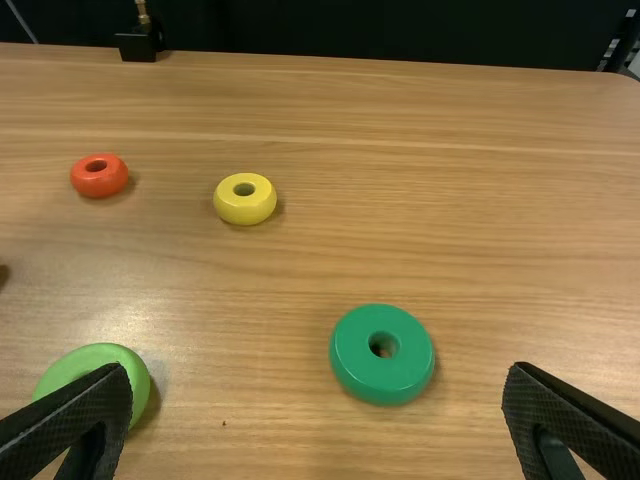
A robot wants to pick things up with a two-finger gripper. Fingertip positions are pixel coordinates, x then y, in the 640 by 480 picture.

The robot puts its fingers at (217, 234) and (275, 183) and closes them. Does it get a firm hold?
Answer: Yes

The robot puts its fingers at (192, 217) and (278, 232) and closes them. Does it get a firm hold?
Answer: No

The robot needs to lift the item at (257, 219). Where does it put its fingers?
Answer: [[202, 209], [289, 201]]

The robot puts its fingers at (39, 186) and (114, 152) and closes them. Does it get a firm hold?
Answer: No

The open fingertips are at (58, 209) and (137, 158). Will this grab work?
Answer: Yes

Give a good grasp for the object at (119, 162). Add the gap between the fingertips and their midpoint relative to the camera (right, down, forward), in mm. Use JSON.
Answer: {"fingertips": [[60, 194], [142, 170]], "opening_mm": 65, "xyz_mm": [-177, -50, 325]}

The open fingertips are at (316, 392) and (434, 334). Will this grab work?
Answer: Yes

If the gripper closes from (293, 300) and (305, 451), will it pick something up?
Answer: No

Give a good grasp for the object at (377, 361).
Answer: [[314, 336], [448, 386]]

